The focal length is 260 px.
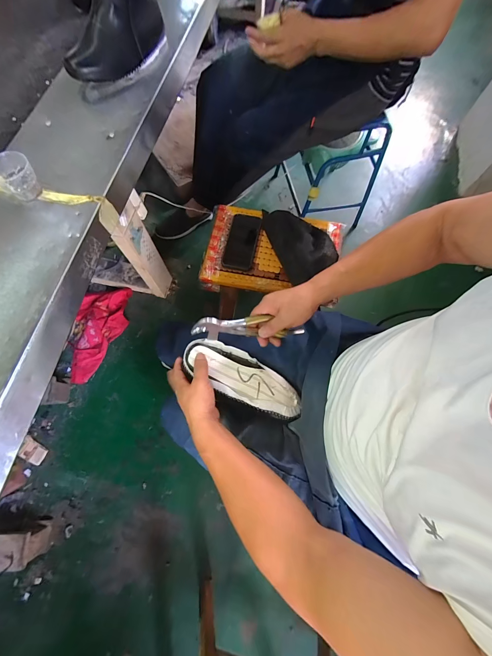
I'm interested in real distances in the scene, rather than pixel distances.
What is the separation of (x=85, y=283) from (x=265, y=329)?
0.32 metres

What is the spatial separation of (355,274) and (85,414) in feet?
3.51

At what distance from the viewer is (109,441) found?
980 mm

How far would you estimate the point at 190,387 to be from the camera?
44.5 cm

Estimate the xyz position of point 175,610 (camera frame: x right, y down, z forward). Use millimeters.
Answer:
(-226, 905, 848)

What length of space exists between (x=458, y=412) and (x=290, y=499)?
8.94 inches

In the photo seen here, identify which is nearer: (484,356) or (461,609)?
(461,609)

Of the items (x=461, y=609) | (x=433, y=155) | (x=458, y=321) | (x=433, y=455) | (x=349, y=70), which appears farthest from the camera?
(x=433, y=155)

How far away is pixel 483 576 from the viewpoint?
6.69 inches

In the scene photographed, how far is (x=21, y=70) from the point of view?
2.063ft

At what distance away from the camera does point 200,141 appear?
2.867 feet

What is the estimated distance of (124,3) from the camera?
503mm

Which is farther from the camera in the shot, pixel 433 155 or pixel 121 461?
pixel 433 155

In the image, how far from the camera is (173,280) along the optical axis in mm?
1200

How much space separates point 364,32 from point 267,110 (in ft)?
0.85

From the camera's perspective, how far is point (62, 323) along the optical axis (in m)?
0.42

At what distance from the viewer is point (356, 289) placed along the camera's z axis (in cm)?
42.6

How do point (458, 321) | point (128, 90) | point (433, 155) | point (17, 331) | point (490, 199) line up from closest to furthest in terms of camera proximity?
point (458, 321), point (490, 199), point (17, 331), point (128, 90), point (433, 155)

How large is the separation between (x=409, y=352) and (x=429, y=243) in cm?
17.6

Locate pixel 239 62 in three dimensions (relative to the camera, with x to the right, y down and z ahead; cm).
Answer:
(-1.8, -72.9, 72.7)

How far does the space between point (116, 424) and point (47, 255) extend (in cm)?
77.4

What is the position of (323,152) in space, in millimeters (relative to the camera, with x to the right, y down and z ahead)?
(293, -660, 996)

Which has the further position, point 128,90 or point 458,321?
point 128,90
